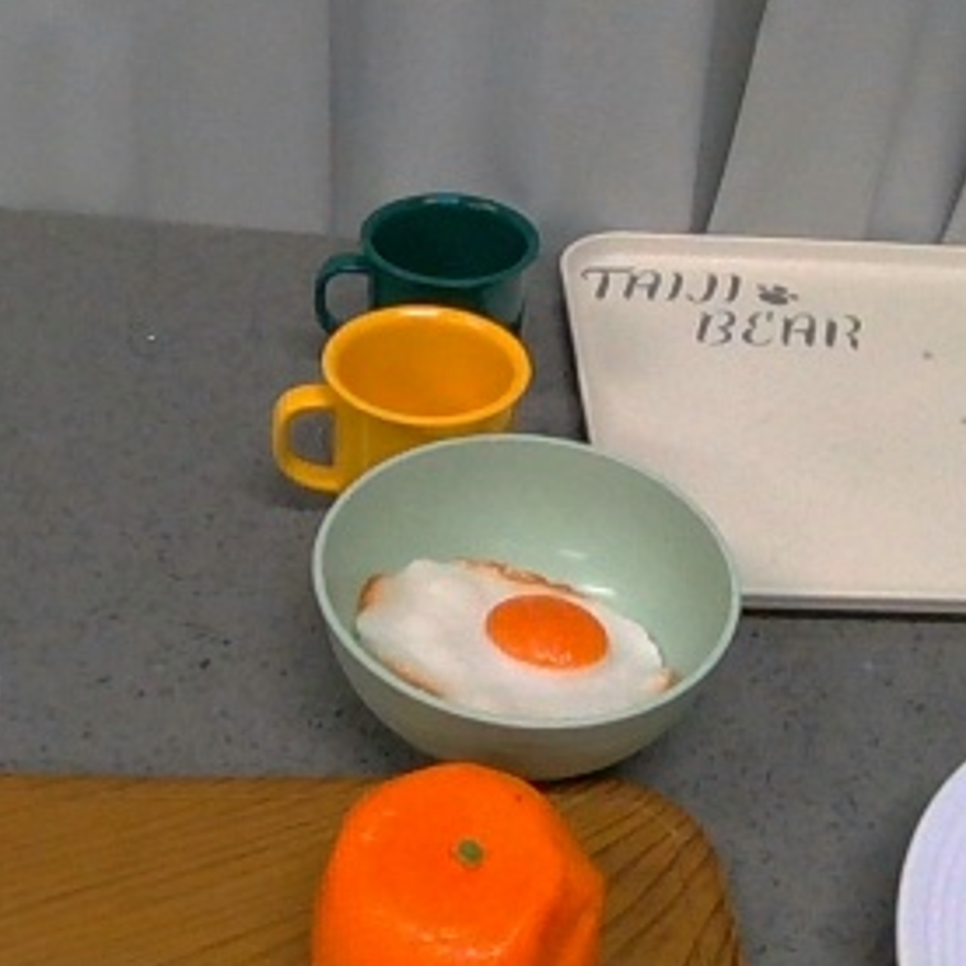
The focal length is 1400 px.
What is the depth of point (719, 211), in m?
0.711
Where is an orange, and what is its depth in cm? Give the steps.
Pixel: (456, 911)
Edge pixels: (317, 910), (596, 938)
Apparent size = sqrt((596 - 317)^2 + (938 - 910)^2) = 280 px
True size: about 6.7 cm
Depth = focal length * true size / apparent size = 1400 * 6.7 / 280 = 33.5 cm
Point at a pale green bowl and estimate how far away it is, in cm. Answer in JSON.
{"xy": [565, 509], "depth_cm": 49.2}
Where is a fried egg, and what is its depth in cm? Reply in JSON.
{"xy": [512, 645], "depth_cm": 45.0}
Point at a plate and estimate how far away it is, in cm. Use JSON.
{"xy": [915, 428], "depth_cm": 60.9}
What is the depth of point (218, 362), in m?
0.632
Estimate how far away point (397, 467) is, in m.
0.478
